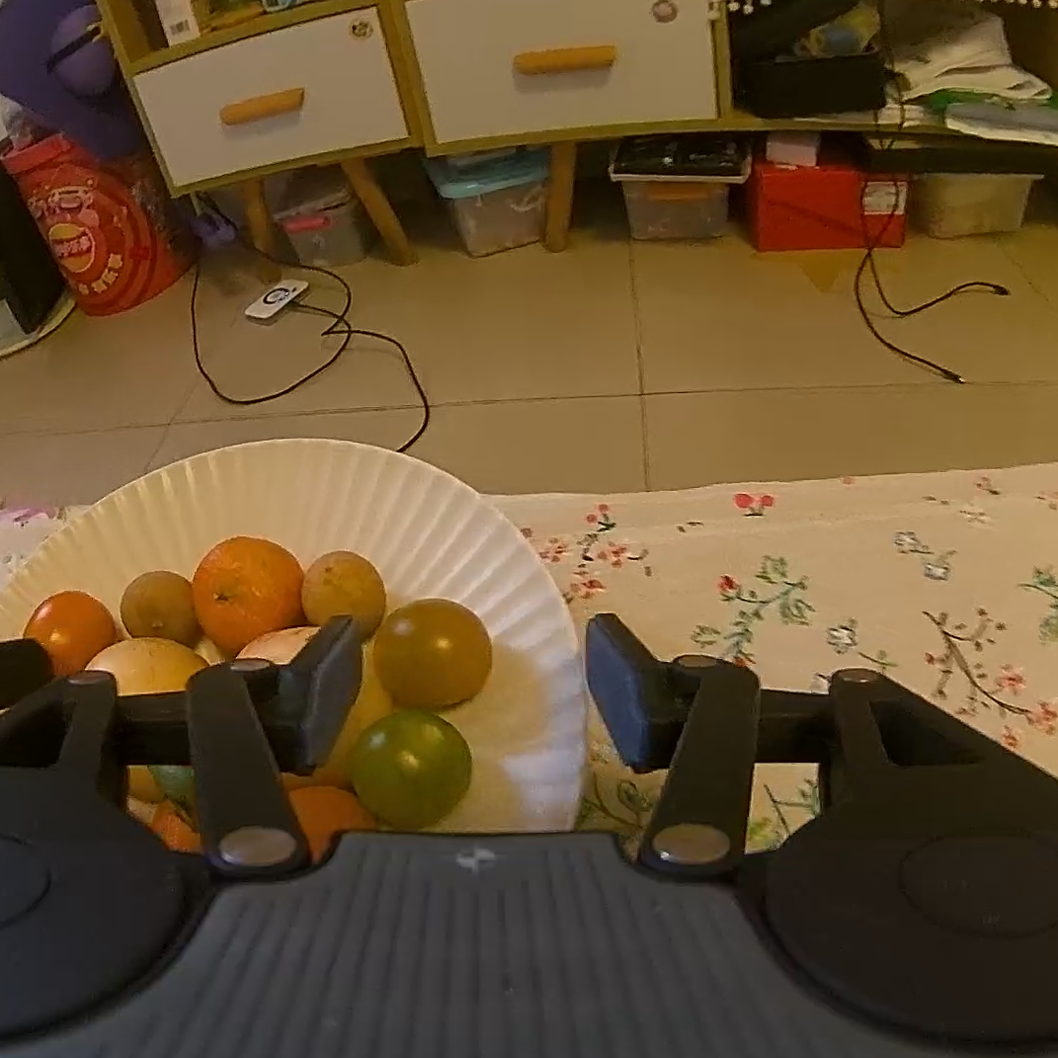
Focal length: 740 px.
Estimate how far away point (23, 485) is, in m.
0.887
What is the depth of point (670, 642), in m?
0.215
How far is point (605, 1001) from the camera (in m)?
0.038
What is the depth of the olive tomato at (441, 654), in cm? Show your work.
Actual size ~ 2.9 cm
Endpoints: (380, 661), (491, 649)
Size in pixels = sqrt((491 - 380)**2 + (661 - 649)**2) = 112 px
Depth = focal length * actual size / size in pixels = 740 * 2.9 / 112 = 19.2 cm
